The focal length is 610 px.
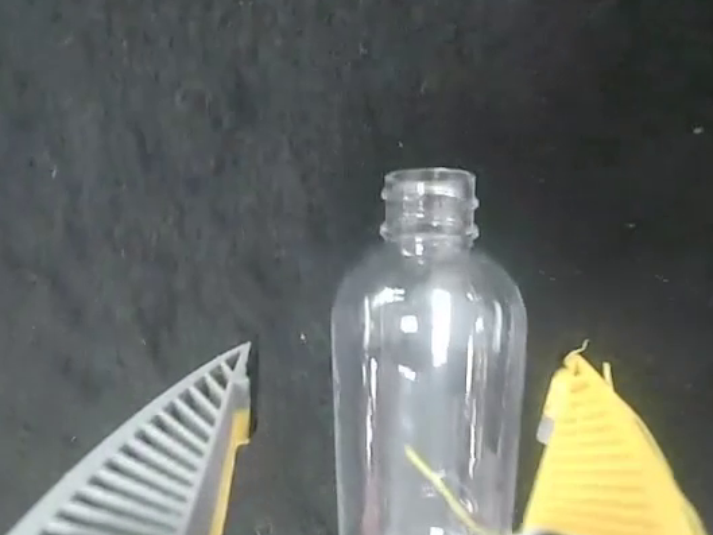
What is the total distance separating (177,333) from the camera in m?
0.17

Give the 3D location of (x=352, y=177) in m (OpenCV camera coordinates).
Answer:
(-0.001, -0.022, 0.147)

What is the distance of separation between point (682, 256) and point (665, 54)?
0.04 meters

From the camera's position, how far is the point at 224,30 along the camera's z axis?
0.14m

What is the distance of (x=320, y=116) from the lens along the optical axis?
144 mm

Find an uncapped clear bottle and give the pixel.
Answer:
[430, 406]

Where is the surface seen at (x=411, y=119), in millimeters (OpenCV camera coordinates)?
(13, -34, 142)

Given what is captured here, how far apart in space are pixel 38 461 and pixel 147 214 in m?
0.09

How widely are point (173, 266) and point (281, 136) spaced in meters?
0.04

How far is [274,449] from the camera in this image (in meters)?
0.17

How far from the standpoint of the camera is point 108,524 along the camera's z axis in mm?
82

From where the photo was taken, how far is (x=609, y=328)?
0.15 m

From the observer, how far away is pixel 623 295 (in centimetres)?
14.8

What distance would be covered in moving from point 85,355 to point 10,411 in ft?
0.11

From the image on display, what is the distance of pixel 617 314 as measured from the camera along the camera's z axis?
14.9 cm
